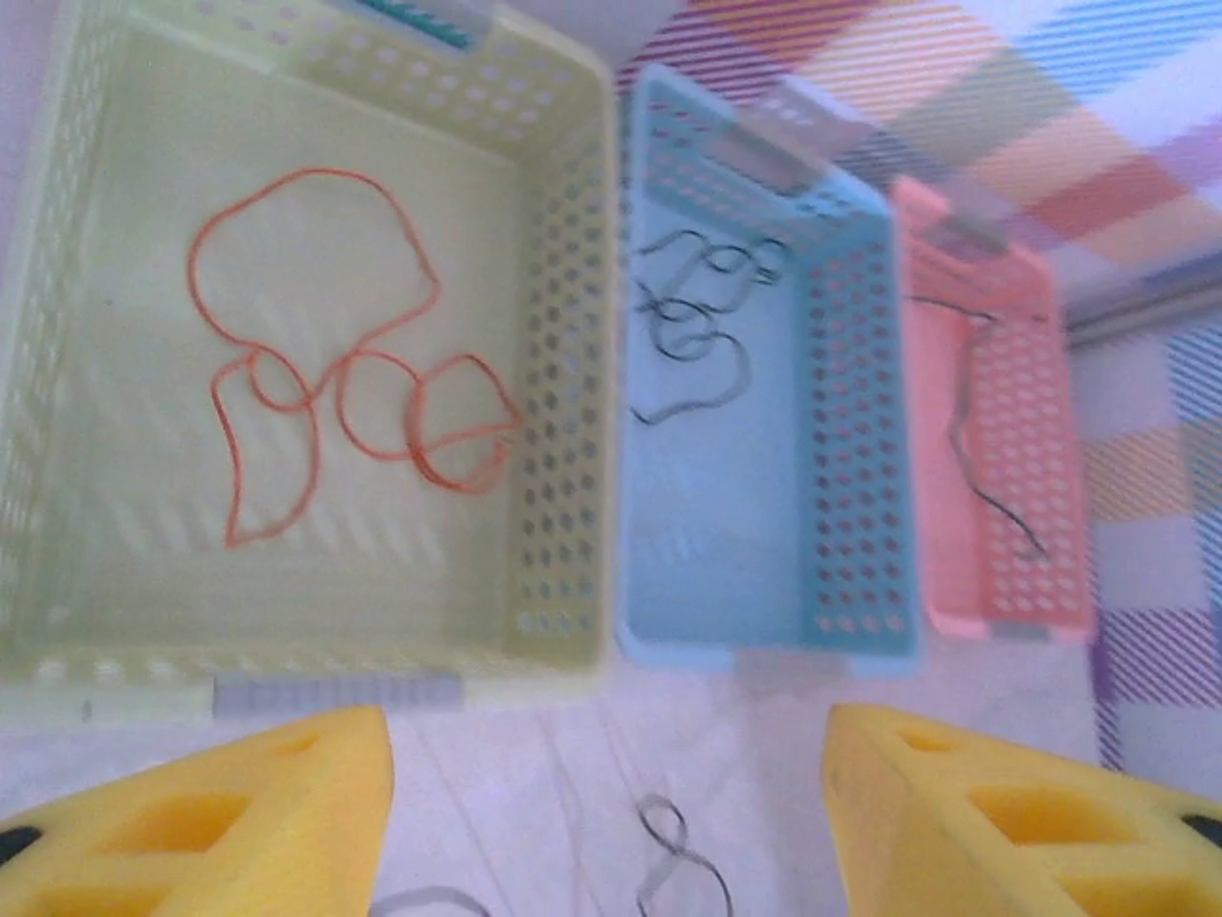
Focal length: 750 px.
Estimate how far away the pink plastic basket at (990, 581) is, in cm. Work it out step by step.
Real size ≈ 29.0 cm
Opposite edges: (976, 227), (1010, 635)
Apparent size = sqrt((1010 - 976)^2 + (635 - 227)^2) = 409 px
Distance from the camera = focal length * real size / apparent size = 750 * 29.0 / 409 = 53.2 cm
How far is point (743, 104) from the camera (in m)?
0.481
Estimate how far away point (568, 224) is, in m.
0.368
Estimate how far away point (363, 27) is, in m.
0.327
